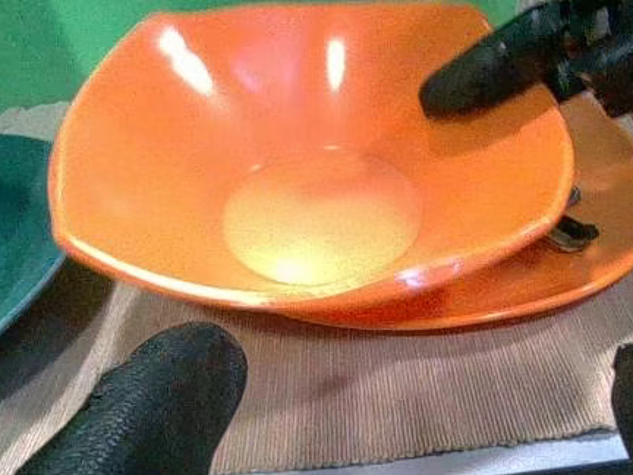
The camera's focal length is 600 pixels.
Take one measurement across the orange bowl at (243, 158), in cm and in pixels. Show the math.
Physical span: about 16.8 cm
Opposite edges: (52, 164), (572, 150)
Span in the image = sqrt((572 - 52)^2 + (164 - 150)^2) = 520 px
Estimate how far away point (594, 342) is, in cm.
20.3
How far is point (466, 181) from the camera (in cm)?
23.9
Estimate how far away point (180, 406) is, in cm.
7.7
